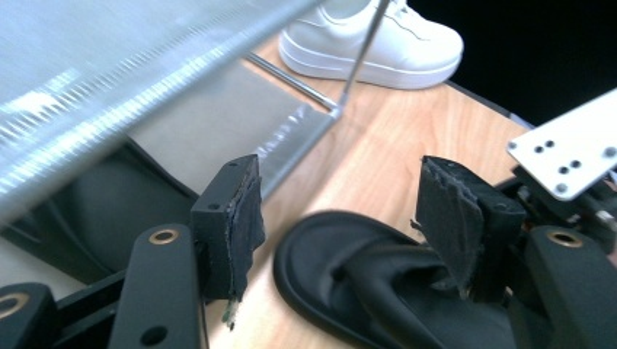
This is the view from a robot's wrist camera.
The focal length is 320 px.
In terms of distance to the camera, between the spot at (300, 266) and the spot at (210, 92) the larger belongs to the spot at (210, 92).
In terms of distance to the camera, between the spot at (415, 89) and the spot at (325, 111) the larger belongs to the spot at (415, 89).
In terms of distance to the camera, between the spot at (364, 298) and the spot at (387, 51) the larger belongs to the spot at (387, 51).
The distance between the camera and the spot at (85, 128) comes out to 0.092 m.
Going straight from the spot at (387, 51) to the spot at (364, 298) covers 0.317 m.
